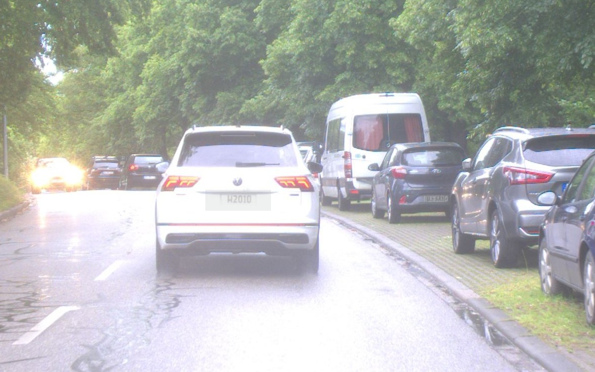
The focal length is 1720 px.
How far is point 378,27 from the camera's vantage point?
59614 mm

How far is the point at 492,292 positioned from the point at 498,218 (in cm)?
333

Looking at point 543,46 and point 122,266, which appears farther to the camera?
point 543,46

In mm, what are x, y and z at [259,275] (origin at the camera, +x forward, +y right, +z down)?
(18575, -411, 959)

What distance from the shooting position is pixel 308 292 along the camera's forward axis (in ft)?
54.9

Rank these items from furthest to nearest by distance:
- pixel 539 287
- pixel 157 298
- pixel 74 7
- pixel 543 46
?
pixel 74 7
pixel 543 46
pixel 539 287
pixel 157 298

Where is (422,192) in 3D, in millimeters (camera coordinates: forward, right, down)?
(31191, 2267, 121)

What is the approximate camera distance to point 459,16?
1372 inches

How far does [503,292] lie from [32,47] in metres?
28.0

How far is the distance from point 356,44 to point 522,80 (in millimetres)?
31888

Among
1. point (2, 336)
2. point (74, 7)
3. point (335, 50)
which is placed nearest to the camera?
point (2, 336)

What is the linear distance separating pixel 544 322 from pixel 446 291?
3.30m

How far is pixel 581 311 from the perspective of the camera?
46.6 feet

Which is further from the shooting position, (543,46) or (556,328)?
(543,46)

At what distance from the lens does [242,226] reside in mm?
17803

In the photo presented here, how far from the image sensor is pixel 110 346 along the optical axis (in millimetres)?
12225

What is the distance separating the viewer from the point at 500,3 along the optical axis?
92.8 ft

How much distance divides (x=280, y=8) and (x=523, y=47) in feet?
140

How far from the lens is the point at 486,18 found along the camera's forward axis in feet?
93.7

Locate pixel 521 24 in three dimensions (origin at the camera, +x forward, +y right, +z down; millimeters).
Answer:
(28238, 3685, -2649)

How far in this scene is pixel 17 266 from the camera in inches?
821

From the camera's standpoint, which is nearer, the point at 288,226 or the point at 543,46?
the point at 288,226

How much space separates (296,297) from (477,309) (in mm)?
1826
